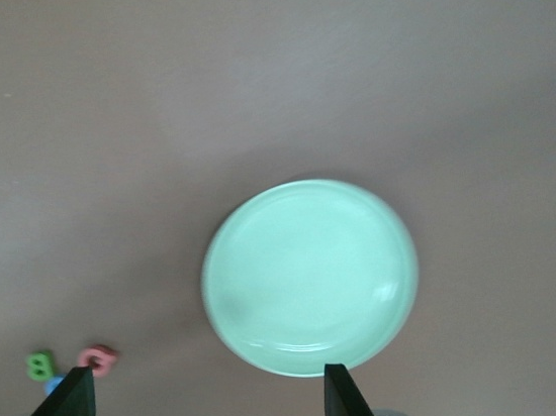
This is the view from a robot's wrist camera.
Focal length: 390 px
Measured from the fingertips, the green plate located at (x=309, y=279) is 24.5 centimeters away.
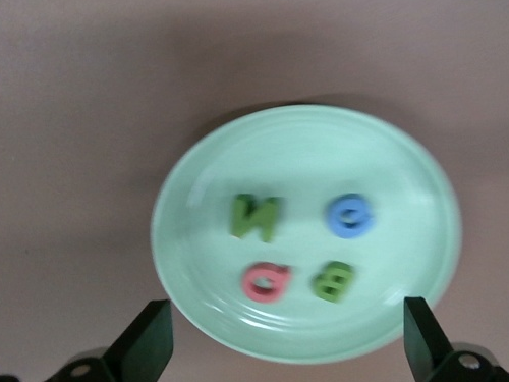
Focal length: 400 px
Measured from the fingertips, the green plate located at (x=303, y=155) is 11.0 centimeters away.
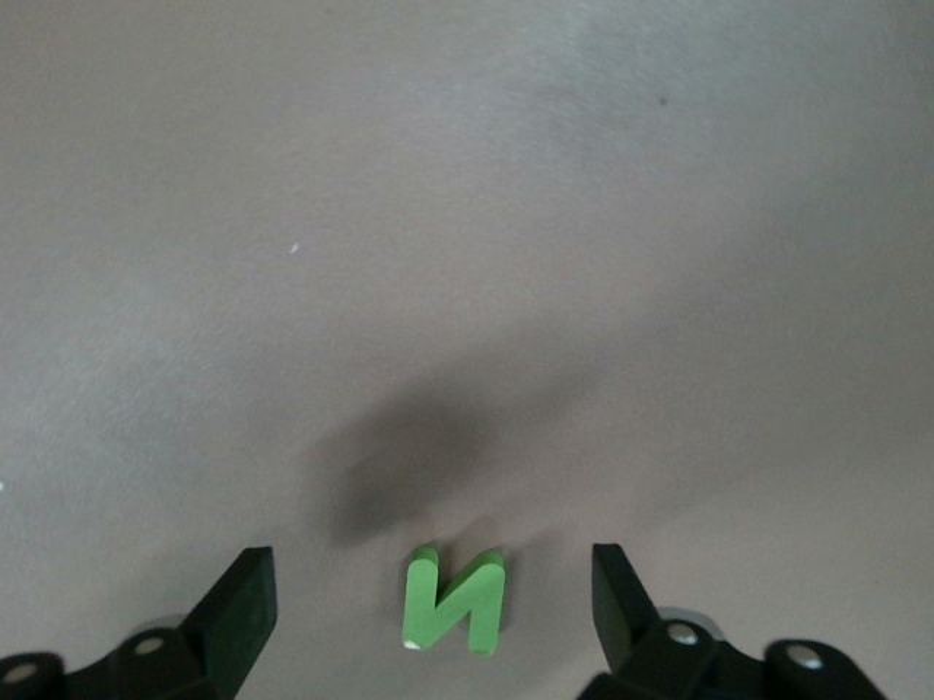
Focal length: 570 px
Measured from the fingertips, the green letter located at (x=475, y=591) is 2.1 centimeters away.
